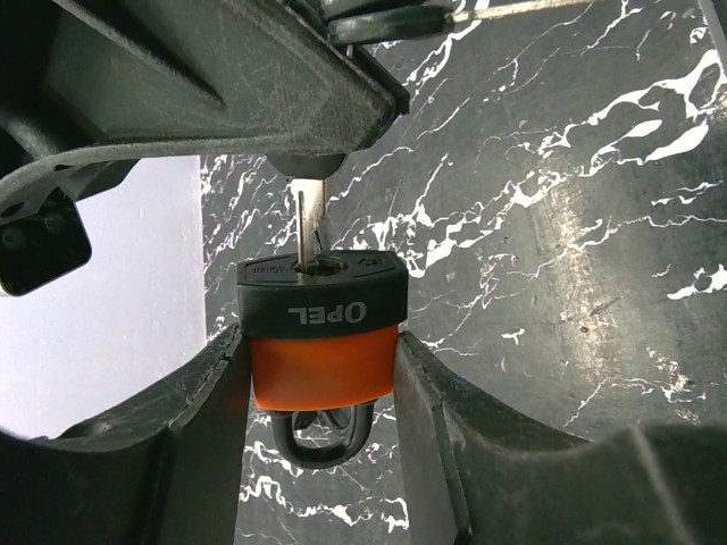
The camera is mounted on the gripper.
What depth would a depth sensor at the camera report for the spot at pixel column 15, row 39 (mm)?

103 millimeters

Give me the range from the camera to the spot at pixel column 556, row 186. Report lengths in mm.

279 millimeters

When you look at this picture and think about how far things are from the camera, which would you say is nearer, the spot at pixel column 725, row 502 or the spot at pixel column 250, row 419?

the spot at pixel column 725, row 502

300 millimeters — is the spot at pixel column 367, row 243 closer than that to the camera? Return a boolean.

false

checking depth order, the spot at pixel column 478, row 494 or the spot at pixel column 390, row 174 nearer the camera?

the spot at pixel column 478, row 494

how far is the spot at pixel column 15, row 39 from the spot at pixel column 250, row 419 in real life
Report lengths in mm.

555 millimeters

